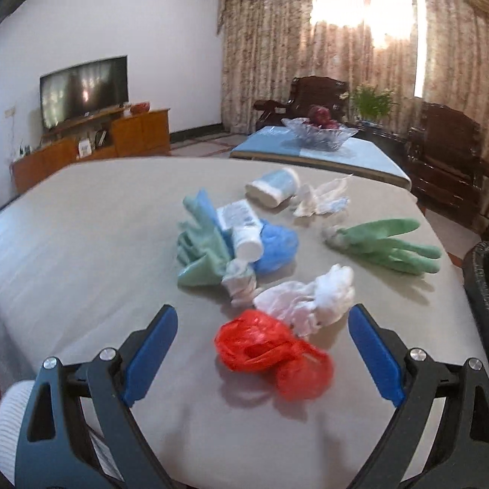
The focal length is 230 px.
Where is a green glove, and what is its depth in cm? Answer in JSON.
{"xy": [381, 240], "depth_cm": 24.5}
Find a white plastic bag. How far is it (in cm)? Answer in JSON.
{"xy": [310, 296], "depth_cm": 18.4}
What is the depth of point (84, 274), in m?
0.231
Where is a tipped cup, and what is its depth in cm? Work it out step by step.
Position in the image: (272, 186)
Edges: (254, 199), (298, 176)
Size in the image = sqrt((298 - 254)**2 + (199 - 176)**2) = 50 px
Physical size ~ 8.6 cm
Distance = focal length * physical size / size in the image = 230 * 8.6 / 50 = 39.6 cm
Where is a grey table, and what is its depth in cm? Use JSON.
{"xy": [73, 233], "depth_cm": 30.2}
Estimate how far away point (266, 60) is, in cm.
259.3
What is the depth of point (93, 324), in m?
0.179
